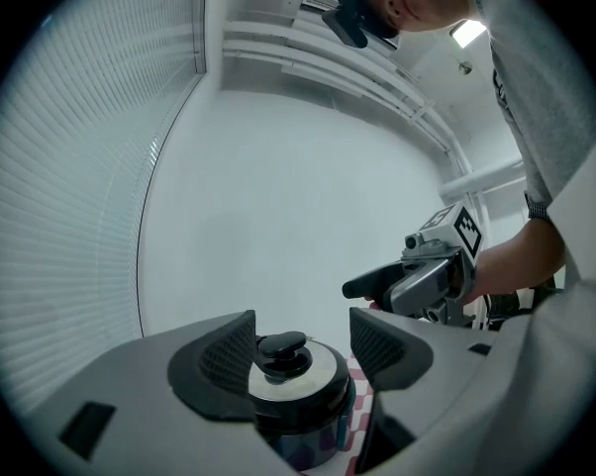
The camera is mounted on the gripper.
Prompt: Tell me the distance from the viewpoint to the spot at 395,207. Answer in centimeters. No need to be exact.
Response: around 114 cm

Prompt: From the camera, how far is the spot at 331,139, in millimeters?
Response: around 1069 mm

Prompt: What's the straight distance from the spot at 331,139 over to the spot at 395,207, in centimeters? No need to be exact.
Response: around 79 cm

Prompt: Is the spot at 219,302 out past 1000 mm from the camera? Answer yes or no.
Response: no

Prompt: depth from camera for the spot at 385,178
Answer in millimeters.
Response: around 1176 mm

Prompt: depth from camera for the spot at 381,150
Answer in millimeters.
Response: around 1251 mm

